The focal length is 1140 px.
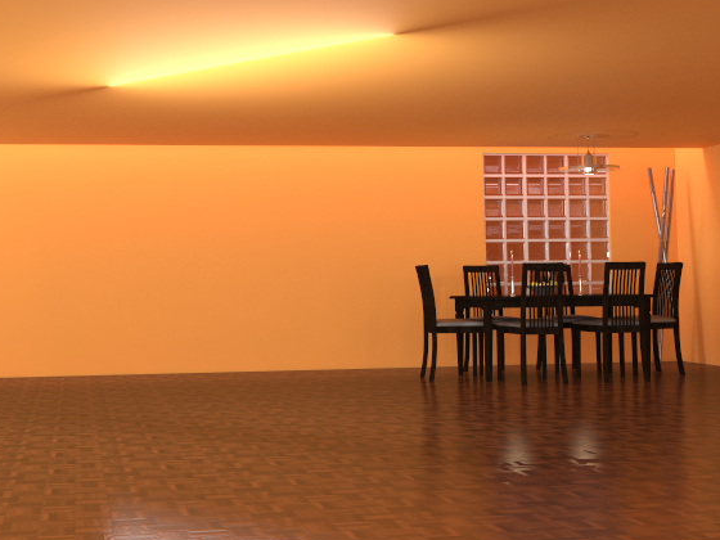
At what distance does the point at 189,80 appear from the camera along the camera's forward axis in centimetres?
564

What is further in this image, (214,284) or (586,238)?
(586,238)

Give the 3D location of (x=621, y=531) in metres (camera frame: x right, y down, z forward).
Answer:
(0.71, 0.72, 3.25)

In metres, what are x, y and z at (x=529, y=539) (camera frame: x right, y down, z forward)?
(0.45, 0.72, 3.15)

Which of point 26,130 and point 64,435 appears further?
point 26,130

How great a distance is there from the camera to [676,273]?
8.44 m

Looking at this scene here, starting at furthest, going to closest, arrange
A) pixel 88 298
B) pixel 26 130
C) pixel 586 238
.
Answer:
pixel 586 238, pixel 88 298, pixel 26 130

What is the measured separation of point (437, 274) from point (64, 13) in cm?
546

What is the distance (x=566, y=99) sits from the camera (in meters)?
6.62

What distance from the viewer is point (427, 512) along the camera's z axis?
3.50 meters

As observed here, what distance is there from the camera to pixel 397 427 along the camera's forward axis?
18.0 feet

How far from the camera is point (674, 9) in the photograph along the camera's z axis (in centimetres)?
444

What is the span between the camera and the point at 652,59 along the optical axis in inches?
215

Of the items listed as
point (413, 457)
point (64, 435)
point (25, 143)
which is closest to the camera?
point (413, 457)

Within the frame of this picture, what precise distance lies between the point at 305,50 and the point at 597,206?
16.8ft

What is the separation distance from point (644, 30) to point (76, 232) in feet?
16.6

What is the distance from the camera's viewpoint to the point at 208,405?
6.44 meters

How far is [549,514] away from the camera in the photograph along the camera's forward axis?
3.47 meters

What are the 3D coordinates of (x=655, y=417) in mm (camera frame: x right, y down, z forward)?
(1458, 729, 5876)

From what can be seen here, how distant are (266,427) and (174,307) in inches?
135

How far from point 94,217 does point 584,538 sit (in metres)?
6.11

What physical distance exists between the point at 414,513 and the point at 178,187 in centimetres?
566

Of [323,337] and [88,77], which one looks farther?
[323,337]
